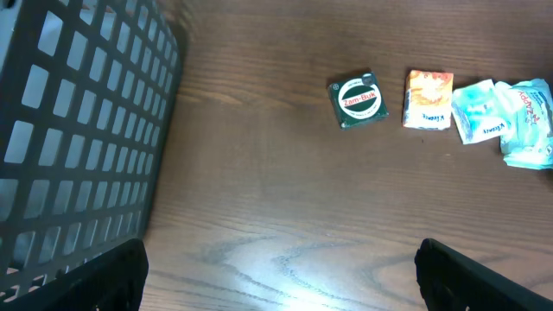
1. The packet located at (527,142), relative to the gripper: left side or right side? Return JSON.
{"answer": "right"}
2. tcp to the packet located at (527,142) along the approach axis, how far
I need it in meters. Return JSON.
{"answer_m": 0.243}
